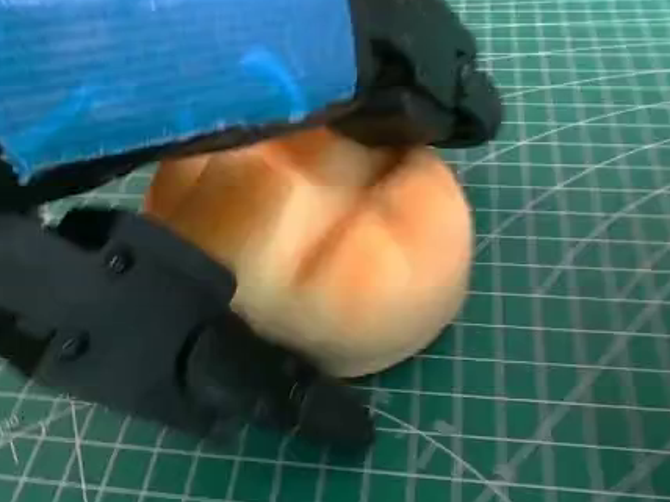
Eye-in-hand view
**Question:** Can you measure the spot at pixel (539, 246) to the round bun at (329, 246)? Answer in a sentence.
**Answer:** As the crow flies, the spot at pixel (539, 246) to the round bun at (329, 246) is 3.1 in.

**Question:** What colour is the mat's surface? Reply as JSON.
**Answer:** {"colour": "green"}

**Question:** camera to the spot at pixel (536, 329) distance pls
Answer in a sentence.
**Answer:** The spot at pixel (536, 329) sits 6.2 in from the camera.

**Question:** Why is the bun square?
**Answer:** The bun isn't square; it is round.

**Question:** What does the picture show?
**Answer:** Black gripper fingers, one with a blue covering, are around a round bread bun on a green mat with white grid lines.

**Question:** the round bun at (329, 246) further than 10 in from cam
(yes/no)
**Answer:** No

